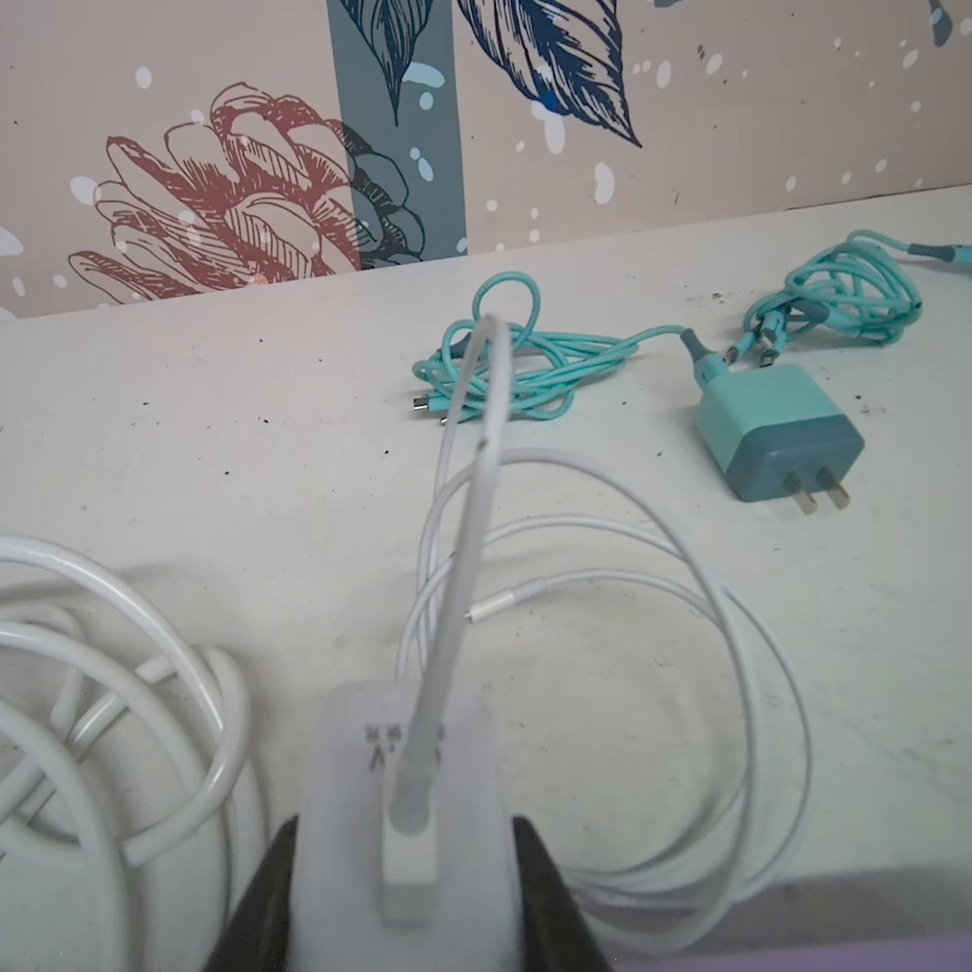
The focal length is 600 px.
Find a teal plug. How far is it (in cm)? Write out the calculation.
Location: (780, 437)
Edges: (737, 495), (783, 365)
Size in the image = √((783 - 737)² + (495 - 365)²) = 138 px
Real size ≈ 5.5 cm
Distance = focal length · real size / size in the image = 600 · 5.5 / 138 = 23.9 cm
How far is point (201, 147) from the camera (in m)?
0.430
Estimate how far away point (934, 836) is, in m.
0.147
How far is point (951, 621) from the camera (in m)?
0.191
